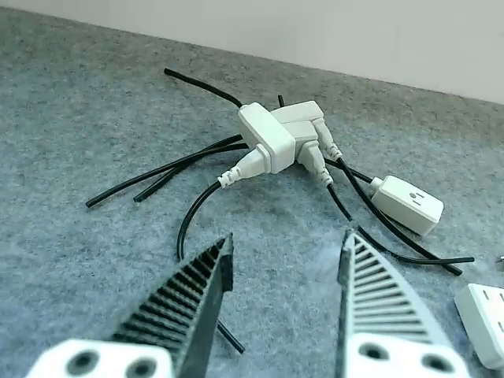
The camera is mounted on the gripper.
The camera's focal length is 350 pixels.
Question: Range to the single socket?
a: 3.6 inches b: 6.1 inches c: 10.4 inches
Answer: c

Question: For a two-finger grasp, how wide is the single socket?
a: 3.4 inches b: 1.2 inches c: 2.1 inches d: 5.7 inches
Answer: b

